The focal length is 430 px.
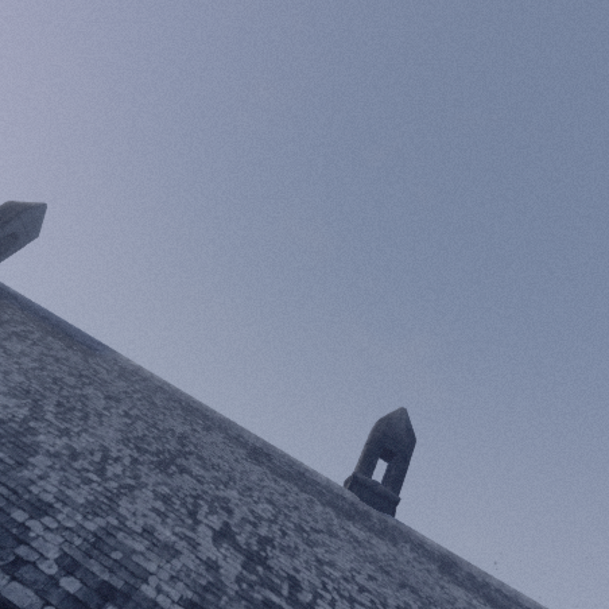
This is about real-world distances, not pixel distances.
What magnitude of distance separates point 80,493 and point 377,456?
33.2 feet

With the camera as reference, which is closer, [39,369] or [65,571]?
[65,571]

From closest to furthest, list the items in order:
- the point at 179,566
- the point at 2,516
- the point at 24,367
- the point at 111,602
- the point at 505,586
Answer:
1. the point at 111,602
2. the point at 2,516
3. the point at 179,566
4. the point at 24,367
5. the point at 505,586

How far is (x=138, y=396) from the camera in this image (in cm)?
1557

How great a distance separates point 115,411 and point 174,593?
6201 millimetres

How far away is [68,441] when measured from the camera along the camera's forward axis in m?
11.9

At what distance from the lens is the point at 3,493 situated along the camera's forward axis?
31.8 feet

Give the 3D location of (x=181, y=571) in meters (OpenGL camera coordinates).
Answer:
(-2.49, -5.45, -9.87)

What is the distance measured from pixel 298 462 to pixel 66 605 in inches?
348

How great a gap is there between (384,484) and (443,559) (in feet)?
9.53

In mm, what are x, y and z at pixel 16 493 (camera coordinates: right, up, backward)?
(-5857, -3795, -9828)

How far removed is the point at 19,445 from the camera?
11.0 m

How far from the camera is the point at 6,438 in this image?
36.2 ft

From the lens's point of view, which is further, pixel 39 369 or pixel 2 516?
pixel 39 369

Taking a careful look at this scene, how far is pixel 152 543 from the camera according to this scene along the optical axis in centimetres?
1020

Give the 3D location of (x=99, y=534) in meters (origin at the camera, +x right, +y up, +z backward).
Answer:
(-4.17, -4.63, -9.82)

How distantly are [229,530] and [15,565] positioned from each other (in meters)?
4.64

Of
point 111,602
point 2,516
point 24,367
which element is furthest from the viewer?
point 24,367

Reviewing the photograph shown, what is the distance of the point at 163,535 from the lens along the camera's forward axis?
414 inches

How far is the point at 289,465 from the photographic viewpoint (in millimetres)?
15981

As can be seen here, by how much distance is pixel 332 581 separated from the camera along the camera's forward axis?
1179cm

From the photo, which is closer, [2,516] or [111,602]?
[111,602]

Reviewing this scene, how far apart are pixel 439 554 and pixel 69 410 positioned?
41.0ft
